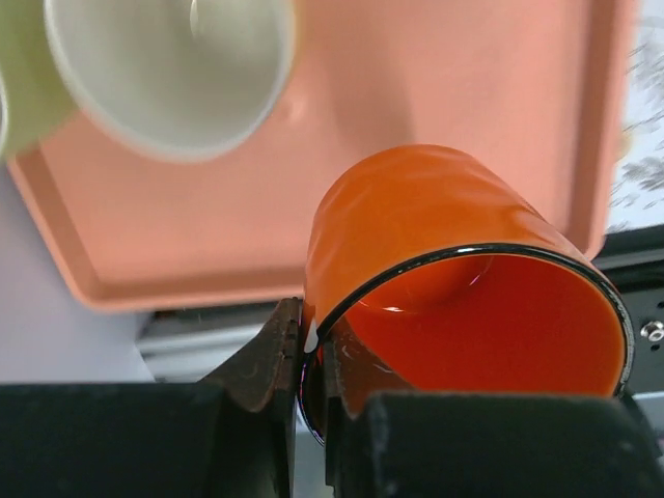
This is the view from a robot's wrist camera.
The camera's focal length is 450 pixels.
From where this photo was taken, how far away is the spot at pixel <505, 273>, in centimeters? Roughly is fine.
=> 16 centimeters
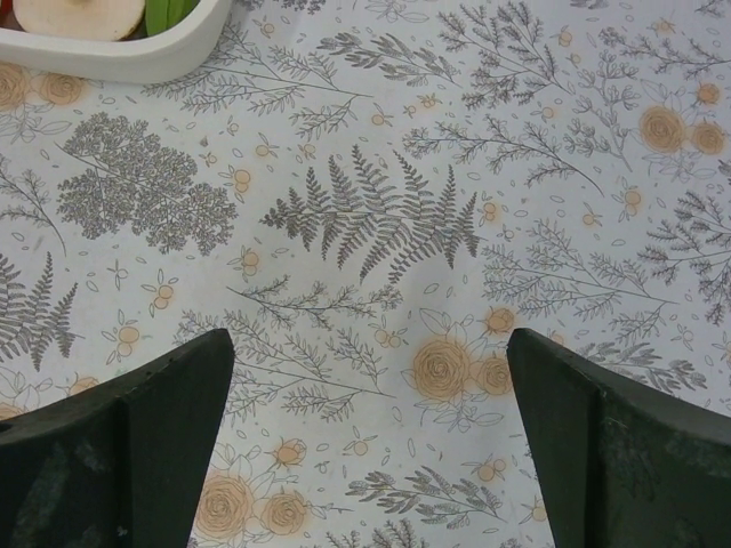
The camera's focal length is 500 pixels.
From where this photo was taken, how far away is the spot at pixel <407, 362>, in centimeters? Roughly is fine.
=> 35 centimeters
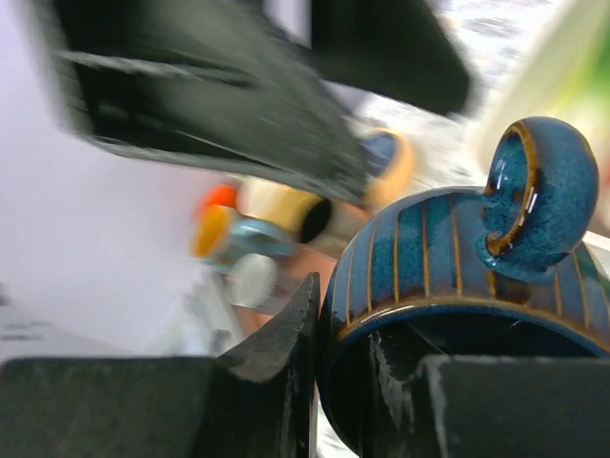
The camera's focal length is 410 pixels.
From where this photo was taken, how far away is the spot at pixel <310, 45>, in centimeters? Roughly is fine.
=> 16 centimeters
